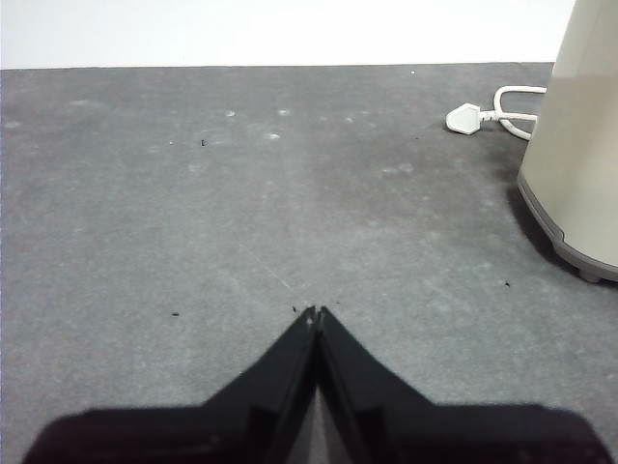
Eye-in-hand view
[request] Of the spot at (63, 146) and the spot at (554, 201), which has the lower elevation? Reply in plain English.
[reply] It's the spot at (63, 146).
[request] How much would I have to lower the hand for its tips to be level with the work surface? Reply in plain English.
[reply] The drop is 108 millimetres.
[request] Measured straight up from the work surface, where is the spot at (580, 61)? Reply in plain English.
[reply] It's 129 millimetres up.
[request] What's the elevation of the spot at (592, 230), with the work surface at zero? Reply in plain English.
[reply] Its height is 43 millimetres.
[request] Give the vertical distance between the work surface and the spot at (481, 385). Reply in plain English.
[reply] It's 0 millimetres up.
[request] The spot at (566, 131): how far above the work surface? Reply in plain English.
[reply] It's 86 millimetres up.
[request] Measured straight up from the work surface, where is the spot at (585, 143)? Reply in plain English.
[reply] Its height is 90 millimetres.
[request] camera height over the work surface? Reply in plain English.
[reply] The camera is at 205 millimetres.
